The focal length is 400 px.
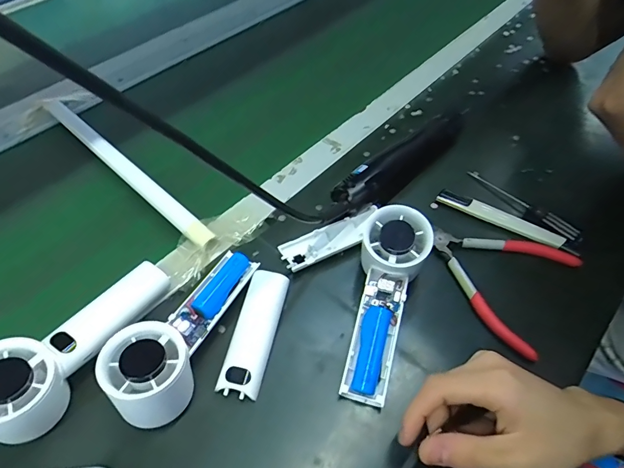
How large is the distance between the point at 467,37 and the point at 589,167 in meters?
0.42

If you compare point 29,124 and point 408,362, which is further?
point 29,124

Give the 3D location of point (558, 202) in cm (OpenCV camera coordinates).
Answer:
(26.2, -3.4, 42.9)

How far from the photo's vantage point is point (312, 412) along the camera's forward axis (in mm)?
311

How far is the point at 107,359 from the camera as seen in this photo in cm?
27.9

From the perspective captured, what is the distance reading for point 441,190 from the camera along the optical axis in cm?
43.4

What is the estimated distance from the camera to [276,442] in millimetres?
302

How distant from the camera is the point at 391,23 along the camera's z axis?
1.23 m

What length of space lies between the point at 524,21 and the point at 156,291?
2.143 feet

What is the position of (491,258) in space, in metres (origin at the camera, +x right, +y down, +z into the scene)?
(0.175, 0.024, 0.394)

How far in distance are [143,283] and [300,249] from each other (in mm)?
145

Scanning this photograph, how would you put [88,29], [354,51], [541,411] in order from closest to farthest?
[541,411] < [354,51] < [88,29]

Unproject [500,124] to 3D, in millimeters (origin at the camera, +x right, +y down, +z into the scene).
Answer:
(234, -136, 501)

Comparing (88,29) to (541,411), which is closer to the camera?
(541,411)

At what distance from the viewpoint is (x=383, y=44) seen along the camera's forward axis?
1359mm

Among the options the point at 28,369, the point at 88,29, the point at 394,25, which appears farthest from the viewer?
the point at 88,29

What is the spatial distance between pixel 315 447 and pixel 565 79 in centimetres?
56.8

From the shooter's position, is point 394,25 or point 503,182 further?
point 394,25

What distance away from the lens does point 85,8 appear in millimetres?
1526

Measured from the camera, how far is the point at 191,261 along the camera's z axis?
0.38 metres

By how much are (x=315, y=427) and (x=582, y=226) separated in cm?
33.0

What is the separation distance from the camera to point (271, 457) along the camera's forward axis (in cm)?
29.8

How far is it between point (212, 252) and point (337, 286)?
0.13 meters
